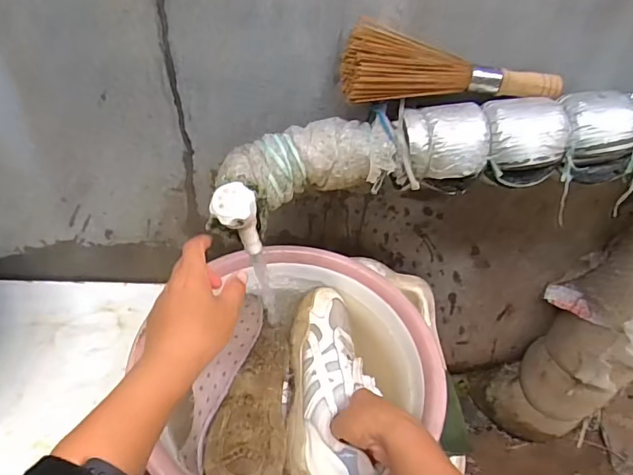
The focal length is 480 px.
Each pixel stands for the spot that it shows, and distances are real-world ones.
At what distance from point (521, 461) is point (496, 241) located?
575 mm

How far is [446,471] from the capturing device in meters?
0.39

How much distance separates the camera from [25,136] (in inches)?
24.05

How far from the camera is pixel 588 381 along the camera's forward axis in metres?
0.83

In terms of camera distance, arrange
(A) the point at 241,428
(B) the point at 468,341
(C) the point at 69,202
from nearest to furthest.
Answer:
1. (A) the point at 241,428
2. (C) the point at 69,202
3. (B) the point at 468,341

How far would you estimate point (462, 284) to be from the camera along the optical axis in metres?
0.87

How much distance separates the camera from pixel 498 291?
896mm

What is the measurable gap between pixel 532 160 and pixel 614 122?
98 millimetres

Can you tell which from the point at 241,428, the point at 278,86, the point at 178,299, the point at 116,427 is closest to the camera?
the point at 116,427

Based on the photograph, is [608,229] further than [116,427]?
Yes

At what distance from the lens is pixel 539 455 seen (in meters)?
1.05

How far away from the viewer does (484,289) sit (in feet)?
2.91

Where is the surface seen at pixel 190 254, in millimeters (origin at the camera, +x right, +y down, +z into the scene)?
(-120, 16, 457)

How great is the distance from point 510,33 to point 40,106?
550 mm

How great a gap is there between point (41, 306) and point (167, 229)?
0.25 metres

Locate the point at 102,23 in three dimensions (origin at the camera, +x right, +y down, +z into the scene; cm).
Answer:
(-22.6, -22.5, 50.6)

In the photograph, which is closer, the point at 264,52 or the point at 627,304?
the point at 264,52

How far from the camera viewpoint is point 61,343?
2.398 ft

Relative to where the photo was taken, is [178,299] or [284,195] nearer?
[178,299]

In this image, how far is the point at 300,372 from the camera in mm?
573

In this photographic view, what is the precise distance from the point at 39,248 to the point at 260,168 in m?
0.47

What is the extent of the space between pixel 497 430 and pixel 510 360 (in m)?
0.17

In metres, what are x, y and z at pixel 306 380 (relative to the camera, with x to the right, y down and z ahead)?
(-0.012, 0.167, 0.559)
